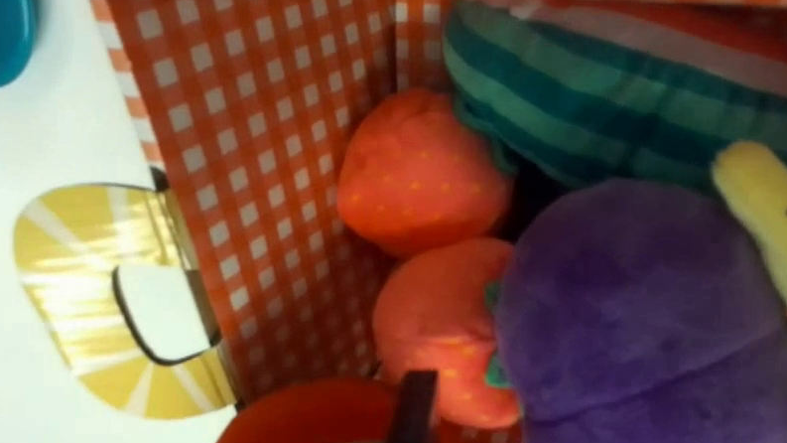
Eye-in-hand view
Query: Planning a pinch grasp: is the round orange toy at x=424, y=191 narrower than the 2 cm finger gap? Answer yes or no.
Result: No
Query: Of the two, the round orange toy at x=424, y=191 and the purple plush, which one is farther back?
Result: The round orange toy
